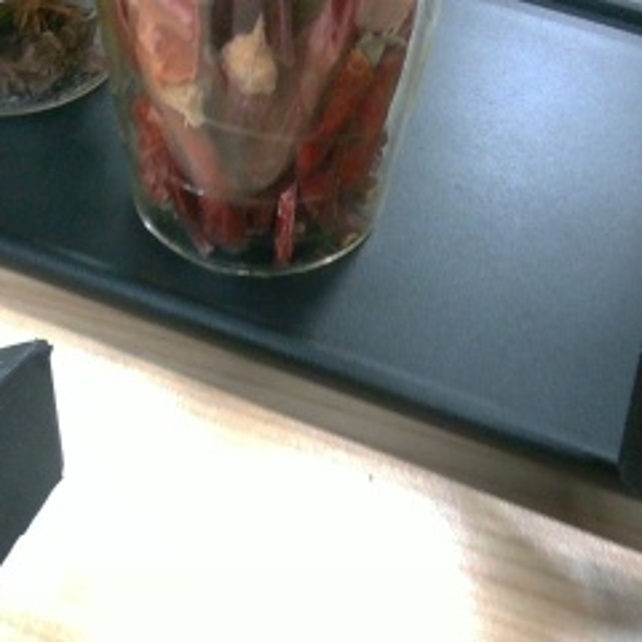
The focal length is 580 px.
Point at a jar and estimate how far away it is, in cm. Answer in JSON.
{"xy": [260, 86], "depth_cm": 9.9}
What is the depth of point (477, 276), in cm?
13.8
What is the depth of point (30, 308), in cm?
13.3
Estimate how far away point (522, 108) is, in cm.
18.0
